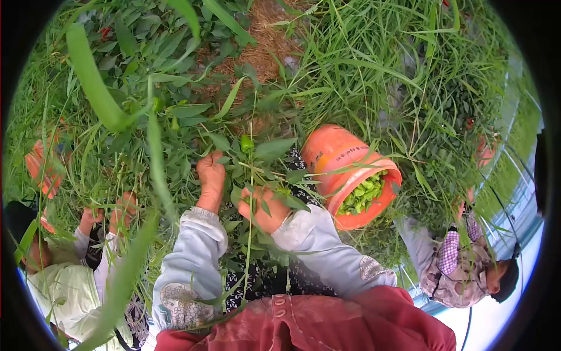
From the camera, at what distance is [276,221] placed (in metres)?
0.315

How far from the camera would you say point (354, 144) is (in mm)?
585

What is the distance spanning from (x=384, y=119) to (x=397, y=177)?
1.019 feet

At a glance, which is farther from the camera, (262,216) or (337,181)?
(337,181)

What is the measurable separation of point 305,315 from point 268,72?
64.9 centimetres

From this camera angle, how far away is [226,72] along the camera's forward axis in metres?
0.521

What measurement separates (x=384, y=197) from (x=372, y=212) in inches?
3.26

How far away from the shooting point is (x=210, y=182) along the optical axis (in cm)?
34.1

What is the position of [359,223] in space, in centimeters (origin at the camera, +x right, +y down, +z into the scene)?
(34.8, 20.3, 66.8)

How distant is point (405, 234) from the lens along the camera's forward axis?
2.820 ft

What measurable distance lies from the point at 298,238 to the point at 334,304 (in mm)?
129

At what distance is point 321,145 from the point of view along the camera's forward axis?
67.5cm

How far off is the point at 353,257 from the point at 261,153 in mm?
253

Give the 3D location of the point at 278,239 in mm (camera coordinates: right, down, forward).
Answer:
(6, 116, 308)

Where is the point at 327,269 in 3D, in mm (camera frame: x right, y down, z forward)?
(91, 167, 274)

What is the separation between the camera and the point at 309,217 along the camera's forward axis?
30.6 centimetres

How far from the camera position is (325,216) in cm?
33.7

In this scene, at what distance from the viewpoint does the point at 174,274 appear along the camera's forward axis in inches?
8.88

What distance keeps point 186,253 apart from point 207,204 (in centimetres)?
10.7

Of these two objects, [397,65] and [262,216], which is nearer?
[262,216]
